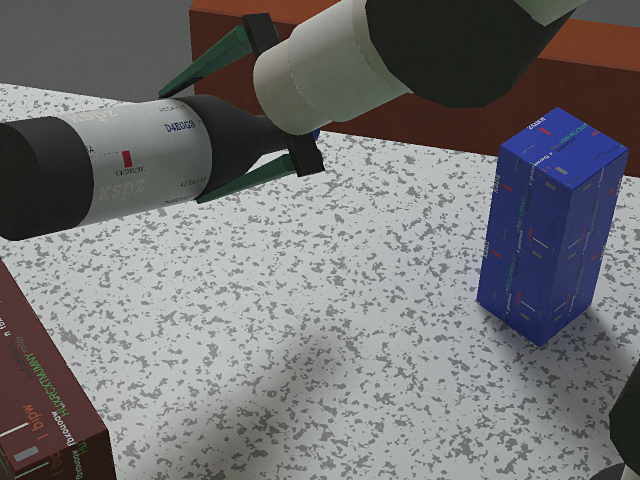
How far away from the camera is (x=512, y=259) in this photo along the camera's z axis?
1022 mm

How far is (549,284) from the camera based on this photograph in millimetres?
1002

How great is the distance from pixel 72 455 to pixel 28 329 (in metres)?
0.084

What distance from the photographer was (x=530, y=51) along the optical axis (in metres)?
0.685

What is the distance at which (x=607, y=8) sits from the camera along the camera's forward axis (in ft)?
9.039

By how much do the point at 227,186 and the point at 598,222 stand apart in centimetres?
31.2

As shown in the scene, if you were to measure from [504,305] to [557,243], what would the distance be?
10.8cm

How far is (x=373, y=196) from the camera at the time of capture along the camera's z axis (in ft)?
3.886

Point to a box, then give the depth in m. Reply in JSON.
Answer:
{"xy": [549, 224], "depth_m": 0.966}

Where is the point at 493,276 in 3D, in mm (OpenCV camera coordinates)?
(145, 31, 1052)

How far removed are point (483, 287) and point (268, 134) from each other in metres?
0.238

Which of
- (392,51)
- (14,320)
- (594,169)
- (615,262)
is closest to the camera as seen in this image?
(14,320)

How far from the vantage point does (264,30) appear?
841 millimetres

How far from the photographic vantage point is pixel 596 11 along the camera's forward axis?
274.6cm

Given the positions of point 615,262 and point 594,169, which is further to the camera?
point 615,262

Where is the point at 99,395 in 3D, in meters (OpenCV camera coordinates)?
(-0.177, 0.125, 1.011)

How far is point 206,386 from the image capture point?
40.13 inches

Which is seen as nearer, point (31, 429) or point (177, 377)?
point (31, 429)
